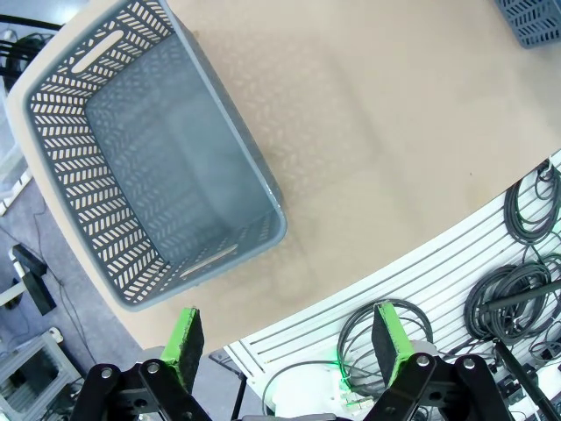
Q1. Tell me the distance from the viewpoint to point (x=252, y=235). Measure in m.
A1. 0.352 m

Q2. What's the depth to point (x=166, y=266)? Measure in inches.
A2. 17.1 in

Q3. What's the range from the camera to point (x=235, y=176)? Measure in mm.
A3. 407 mm

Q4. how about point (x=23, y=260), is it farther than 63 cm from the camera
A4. yes

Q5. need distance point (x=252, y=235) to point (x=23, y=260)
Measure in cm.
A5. 187.2 cm

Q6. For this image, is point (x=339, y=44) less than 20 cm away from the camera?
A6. no

